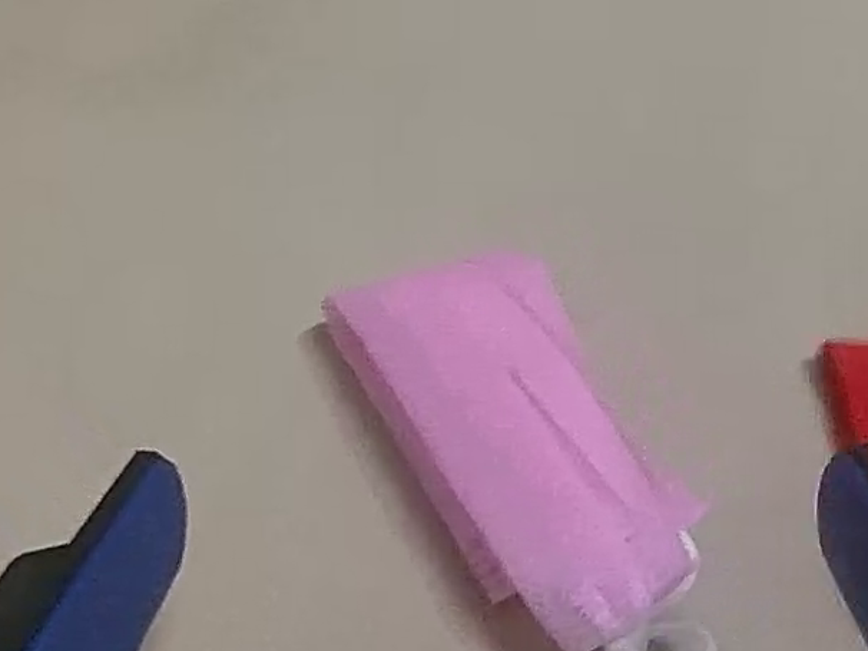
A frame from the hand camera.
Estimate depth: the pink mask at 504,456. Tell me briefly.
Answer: In this image, the depth of the pink mask at 504,456 is roughly 0.152 meters.
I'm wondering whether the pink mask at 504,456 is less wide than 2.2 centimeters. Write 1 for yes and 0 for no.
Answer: 0
